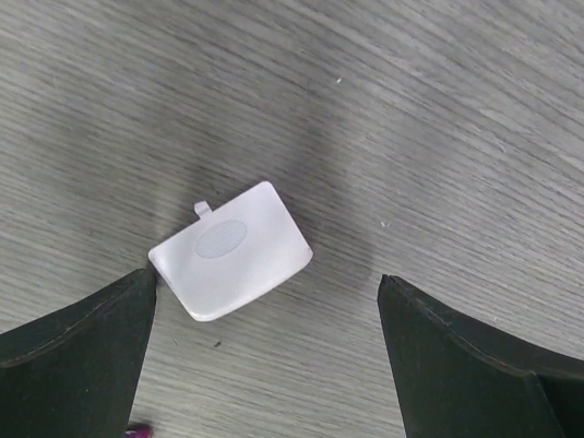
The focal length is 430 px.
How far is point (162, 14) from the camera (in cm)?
12.2
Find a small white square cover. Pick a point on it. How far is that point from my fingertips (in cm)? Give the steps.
Where the fingertips would meet: at (265, 282), depth ≈ 14.9 cm
Small white square cover: at (231, 250), depth ≈ 14.6 cm
Forward = object depth - fingertip depth = 14.6 - 14.9 = -0.3 cm
Right of the fingertips ≈ -1.1 cm
Down from the fingertips ≈ -1.1 cm
Total distance = √(forward² + right² + down²) = √((-0.3)² + (-1.1)² + (-1.1)²) = 1.6 cm
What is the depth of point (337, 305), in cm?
16.6
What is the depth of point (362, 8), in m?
0.13
